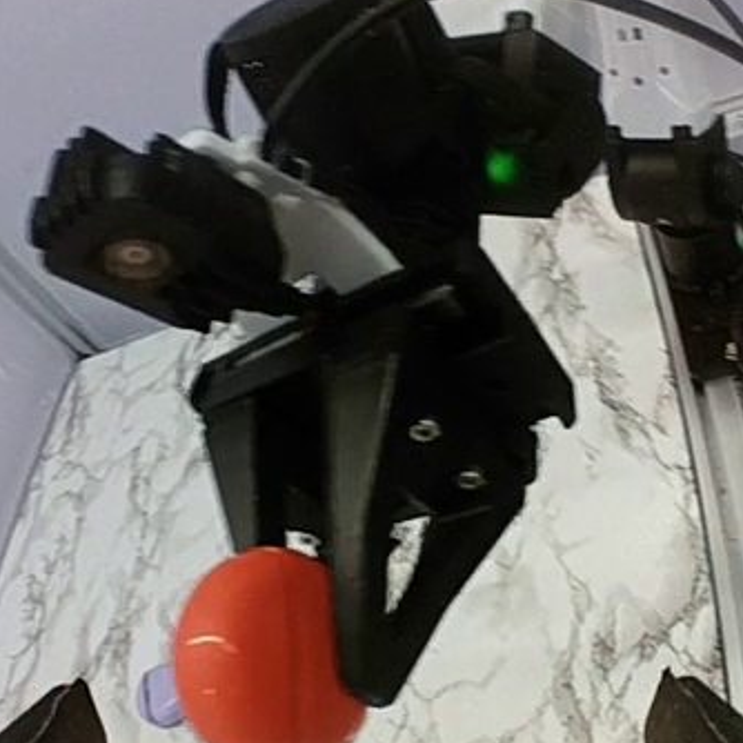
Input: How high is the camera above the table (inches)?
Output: 16.7 in
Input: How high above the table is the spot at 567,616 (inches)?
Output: 0.0 in
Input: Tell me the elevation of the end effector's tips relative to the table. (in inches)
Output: 13.1 in
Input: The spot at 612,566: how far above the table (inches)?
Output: 0.0 in
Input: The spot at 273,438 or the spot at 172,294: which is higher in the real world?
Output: The spot at 172,294
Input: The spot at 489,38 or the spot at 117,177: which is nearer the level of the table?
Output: The spot at 489,38
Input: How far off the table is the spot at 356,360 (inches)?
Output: 12.3 in
